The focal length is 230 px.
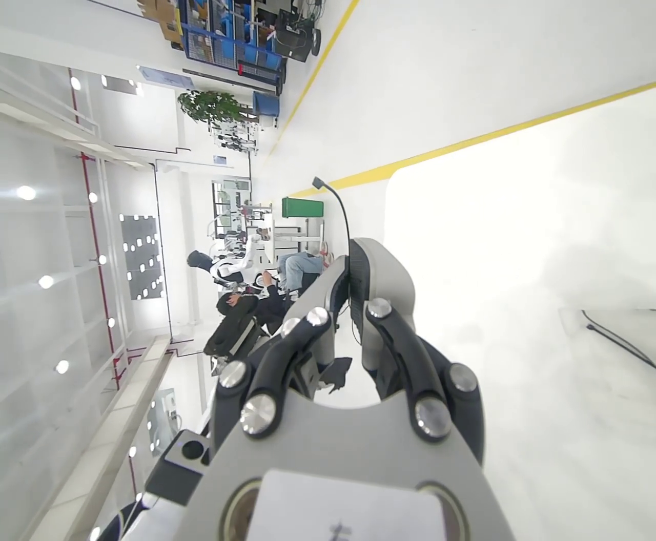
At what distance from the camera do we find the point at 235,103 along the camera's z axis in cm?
449.7

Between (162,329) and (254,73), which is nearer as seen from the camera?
(254,73)

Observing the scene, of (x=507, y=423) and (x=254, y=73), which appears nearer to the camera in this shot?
(x=507, y=423)

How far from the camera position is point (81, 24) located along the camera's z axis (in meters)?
3.08

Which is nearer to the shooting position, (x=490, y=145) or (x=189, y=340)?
(x=490, y=145)

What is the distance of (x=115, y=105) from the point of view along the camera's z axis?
16.853ft

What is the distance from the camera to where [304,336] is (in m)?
0.08

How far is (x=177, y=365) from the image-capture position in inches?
227.13

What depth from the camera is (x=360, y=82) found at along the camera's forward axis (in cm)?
192.0

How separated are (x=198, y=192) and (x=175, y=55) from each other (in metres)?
3.14

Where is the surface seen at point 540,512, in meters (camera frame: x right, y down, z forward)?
(0.229, 0.308, 0.269)

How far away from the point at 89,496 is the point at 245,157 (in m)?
7.04

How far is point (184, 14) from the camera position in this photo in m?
3.21

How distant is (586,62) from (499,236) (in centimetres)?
86.7

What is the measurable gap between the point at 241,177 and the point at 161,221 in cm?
227.2

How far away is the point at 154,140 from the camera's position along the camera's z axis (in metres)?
5.55

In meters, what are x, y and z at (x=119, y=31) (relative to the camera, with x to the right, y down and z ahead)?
(-3.290, -3.199, 3.262)
